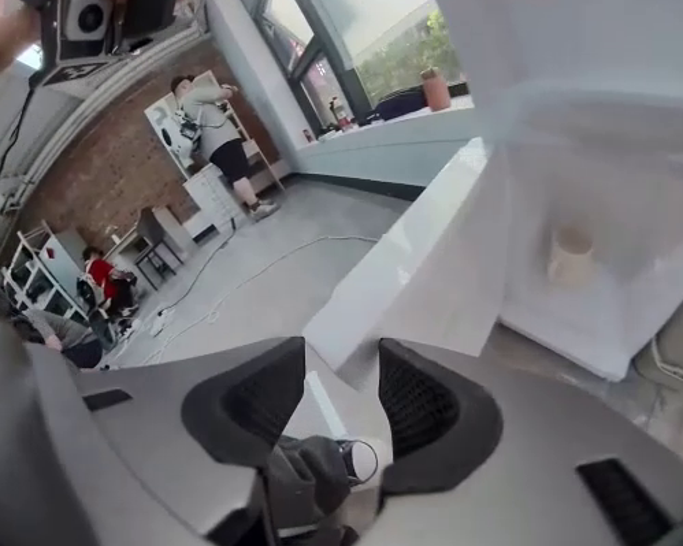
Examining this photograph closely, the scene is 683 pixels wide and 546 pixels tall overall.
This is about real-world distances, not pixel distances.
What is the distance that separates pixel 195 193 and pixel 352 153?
2000 mm

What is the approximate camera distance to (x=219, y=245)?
1994 mm

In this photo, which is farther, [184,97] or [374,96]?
[184,97]

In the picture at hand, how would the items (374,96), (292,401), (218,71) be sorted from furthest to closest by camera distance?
1. (218,71)
2. (374,96)
3. (292,401)

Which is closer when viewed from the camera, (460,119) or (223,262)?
(460,119)

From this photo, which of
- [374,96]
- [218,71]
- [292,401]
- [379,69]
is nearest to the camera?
[292,401]

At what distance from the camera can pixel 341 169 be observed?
4.213 feet

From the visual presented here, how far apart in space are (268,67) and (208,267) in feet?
6.728

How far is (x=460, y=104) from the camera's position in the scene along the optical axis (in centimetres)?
44.9

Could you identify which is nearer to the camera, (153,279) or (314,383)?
(314,383)

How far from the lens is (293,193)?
2.122 metres

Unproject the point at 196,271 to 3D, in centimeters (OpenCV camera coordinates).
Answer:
(-136.0, 2.5, 172.8)

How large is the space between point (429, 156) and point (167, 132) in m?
2.963

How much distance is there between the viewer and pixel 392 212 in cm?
95.4

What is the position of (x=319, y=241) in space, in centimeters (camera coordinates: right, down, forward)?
(-11.8, -16.7, 109.6)

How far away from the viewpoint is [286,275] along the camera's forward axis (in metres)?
0.996

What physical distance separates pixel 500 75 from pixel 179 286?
225.6 cm

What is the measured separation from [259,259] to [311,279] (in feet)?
1.842

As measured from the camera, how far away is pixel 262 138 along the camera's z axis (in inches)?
98.06

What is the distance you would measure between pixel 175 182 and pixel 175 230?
650mm

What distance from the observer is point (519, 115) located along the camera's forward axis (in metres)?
0.137

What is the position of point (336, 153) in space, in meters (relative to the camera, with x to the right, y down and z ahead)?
(-0.036, -0.771, 1.206)

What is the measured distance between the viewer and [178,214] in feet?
7.778
